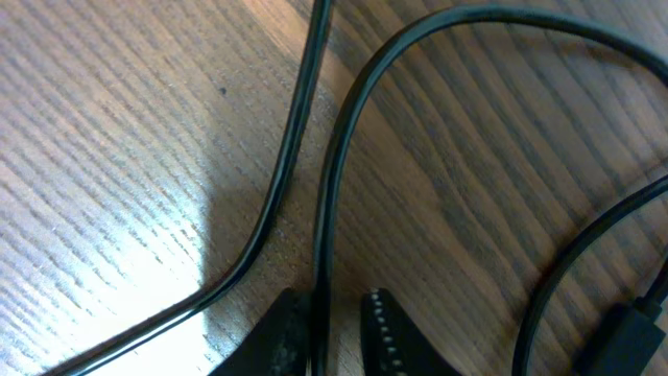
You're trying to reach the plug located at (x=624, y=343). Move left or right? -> From what I can see, right.
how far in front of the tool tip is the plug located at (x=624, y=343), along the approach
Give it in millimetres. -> 7 millimetres or so.
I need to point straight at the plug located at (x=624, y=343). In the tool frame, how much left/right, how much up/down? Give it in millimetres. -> Move 96 millimetres to the right and 23 millimetres down.
